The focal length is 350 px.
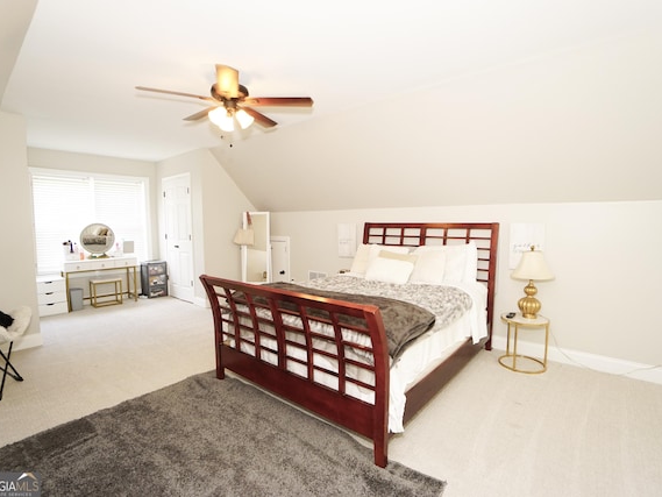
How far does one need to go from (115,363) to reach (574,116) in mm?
4476

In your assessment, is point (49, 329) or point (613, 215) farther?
point (49, 329)

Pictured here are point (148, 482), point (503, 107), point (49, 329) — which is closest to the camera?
point (148, 482)

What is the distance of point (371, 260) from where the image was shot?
386cm

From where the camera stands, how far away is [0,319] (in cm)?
293

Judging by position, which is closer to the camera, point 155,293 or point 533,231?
point 533,231

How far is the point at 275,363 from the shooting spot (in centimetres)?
252

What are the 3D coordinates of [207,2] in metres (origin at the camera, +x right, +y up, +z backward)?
(-0.65, 1.29, -1.84)

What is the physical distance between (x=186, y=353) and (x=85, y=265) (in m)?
3.04

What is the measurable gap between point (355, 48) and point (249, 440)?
2589 mm

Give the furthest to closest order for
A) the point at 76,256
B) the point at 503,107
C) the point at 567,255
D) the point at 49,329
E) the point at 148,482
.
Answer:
the point at 76,256, the point at 49,329, the point at 567,255, the point at 503,107, the point at 148,482

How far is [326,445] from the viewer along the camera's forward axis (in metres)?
2.08

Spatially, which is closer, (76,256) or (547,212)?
(547,212)

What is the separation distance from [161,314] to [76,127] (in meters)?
2.63

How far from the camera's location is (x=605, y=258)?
3.01 m

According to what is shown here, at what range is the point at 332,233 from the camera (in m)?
5.09

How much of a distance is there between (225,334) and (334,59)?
2.29m

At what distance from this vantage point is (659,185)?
269 cm

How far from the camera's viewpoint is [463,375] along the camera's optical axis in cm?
301

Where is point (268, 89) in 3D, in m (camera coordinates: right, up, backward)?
(-0.53, 1.36, -2.96)

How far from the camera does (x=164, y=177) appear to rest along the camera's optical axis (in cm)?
622

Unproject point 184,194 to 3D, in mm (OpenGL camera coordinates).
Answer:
(-2421, 887, -5771)

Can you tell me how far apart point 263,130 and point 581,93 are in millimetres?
3196
